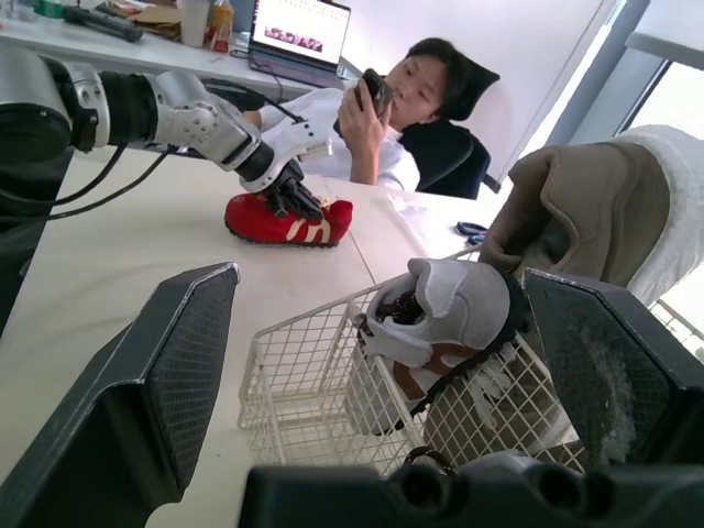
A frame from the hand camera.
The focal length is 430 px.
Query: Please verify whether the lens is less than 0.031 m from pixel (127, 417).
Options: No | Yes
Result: No
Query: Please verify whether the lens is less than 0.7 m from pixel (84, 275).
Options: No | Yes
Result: Yes
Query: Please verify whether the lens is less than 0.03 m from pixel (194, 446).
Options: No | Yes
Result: No
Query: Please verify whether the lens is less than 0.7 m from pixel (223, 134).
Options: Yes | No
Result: Yes
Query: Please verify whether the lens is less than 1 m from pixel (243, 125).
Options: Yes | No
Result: Yes
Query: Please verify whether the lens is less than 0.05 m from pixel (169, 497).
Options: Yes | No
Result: No
